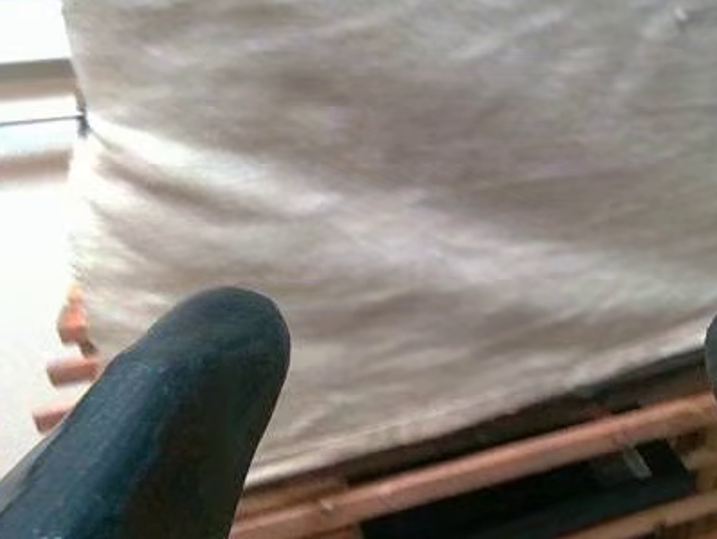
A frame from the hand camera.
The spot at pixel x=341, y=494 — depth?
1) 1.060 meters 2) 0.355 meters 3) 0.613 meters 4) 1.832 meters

2)

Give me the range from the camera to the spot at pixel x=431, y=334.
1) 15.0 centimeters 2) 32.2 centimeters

2)

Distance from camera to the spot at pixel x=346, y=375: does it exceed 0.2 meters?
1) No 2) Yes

2)

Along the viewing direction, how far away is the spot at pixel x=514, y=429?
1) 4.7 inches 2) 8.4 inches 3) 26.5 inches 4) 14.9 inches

4)

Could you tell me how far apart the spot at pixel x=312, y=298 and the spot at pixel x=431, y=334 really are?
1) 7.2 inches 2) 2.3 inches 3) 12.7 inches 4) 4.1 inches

2)

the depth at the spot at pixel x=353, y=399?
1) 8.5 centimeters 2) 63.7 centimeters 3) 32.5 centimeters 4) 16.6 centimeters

3)

